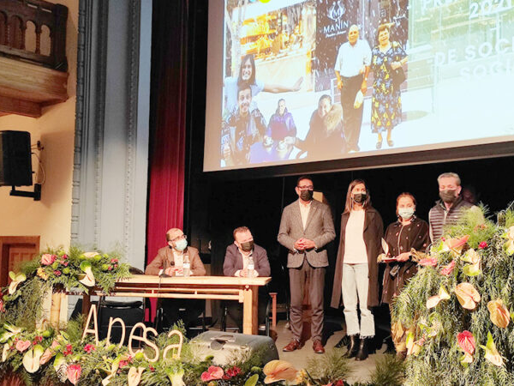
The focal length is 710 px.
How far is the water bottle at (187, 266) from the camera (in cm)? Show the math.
Endpoints: (185, 254), (187, 276)
Physical size ≈ 16.2 cm
Size in the image = √((187 - 185)² + (276 - 254)²) = 22 px
Depth = focal length · physical size / size in the image = 710 · 16.2 / 22 = 522.8 cm
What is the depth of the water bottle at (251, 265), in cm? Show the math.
Endpoints: (249, 255), (252, 277)
Physical size ≈ 15.8 cm
Size in the image = √((252 - 249)² + (277 - 255)²) = 22 px
Depth = focal length · physical size / size in the image = 710 · 15.8 / 22 = 509.9 cm
